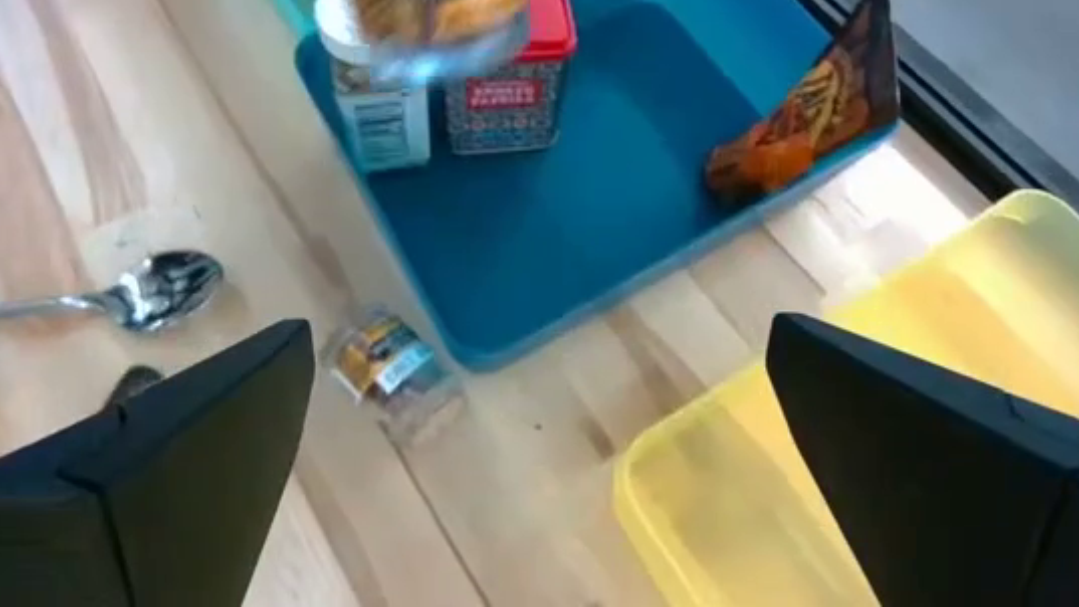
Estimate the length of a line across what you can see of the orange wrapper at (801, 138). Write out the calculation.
Real span ~ 10.4 cm
Opposite edges: (742, 201), (894, 40)
Apparent span = sqrt((894 - 742)**2 + (201 - 40)**2) = 221 px
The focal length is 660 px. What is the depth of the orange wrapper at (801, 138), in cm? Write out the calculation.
Distance from the camera = focal length * real span / apparent span = 660 * 10.4 / 221 = 31.1 cm
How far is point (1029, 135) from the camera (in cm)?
148.8
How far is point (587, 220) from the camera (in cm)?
35.9
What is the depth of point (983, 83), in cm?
155.0
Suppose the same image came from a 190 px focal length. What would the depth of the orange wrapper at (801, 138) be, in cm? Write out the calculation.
Distance from the camera = focal length * real span / apparent span = 190 * 10.4 / 221 = 8.9 cm
